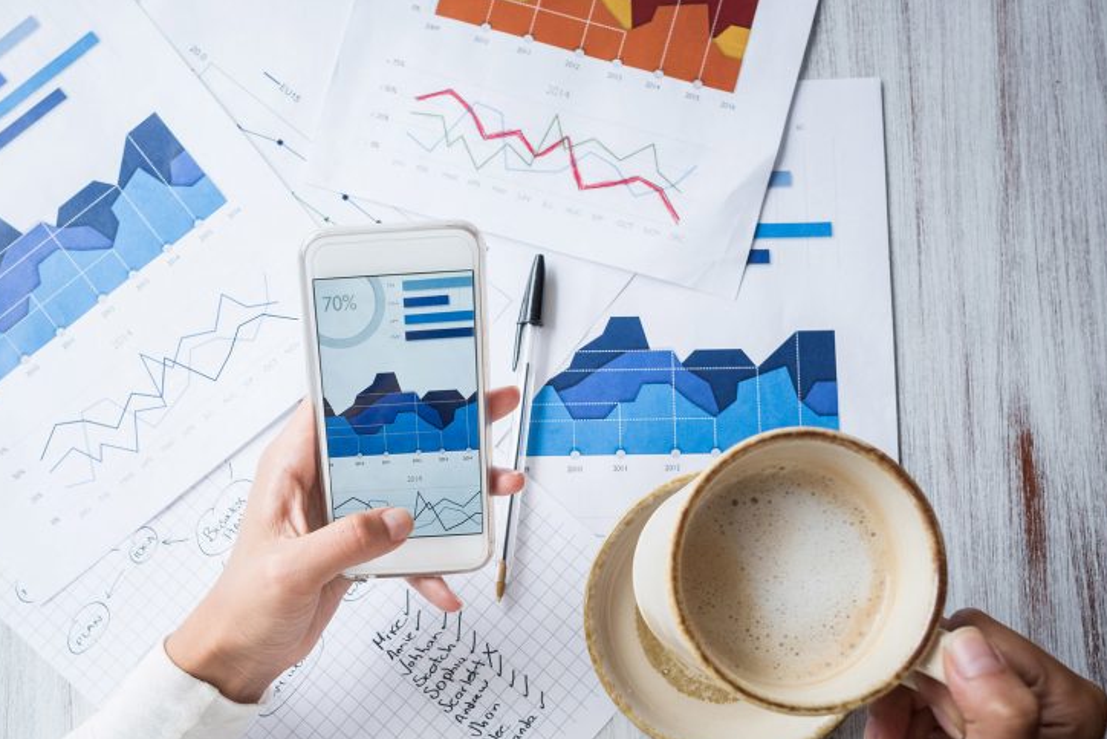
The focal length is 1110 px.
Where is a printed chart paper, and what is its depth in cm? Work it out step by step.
Pixel: (745, 343)
Endpoints: (564, 505), (883, 187)
Apparent size = sqrt((883 - 564)**2 + (505 - 187)**2) = 450 px
Real size ~ 19.5 cm
Depth = focal length * real size / apparent size = 1110 * 19.5 / 450 = 48.1 cm
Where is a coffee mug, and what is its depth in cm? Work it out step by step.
Pixel: (797, 574)
Endpoints: (638, 550), (944, 595)
Apparent size = sqrt((944 - 638)**2 + (595 - 550)**2) = 309 px
Real size ~ 10.2 cm
Depth = focal length * real size / apparent size = 1110 * 10.2 / 309 = 36.6 cm
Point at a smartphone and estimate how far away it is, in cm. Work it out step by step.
Pixel: (402, 387)
Endpoints: (381, 228), (427, 571)
Apparent size = sqrt((427 - 381)**2 + (571 - 228)**2) = 346 px
Real size ~ 13.6 cm
Depth = focal length * real size / apparent size = 1110 * 13.6 / 346 = 43.6 cm
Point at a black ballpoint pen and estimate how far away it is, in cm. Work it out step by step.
Pixel: (528, 380)
Endpoints: (503, 597), (537, 257)
Apparent size = sqrt((537 - 503)**2 + (597 - 257)**2) = 342 px
Real size ~ 14.7 cm
Depth = focal length * real size / apparent size = 1110 * 14.7 / 342 = 47.7 cm
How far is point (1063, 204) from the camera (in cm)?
48.5
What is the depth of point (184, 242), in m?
0.501
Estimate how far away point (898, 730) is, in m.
0.423
